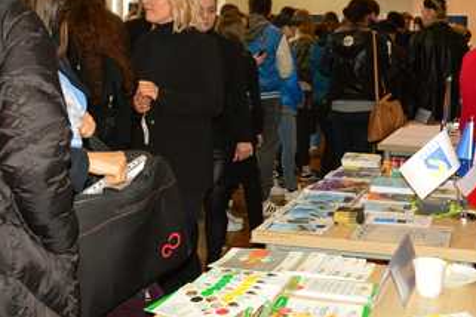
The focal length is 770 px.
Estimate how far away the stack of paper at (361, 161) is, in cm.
374.0
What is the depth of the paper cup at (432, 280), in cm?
185.6
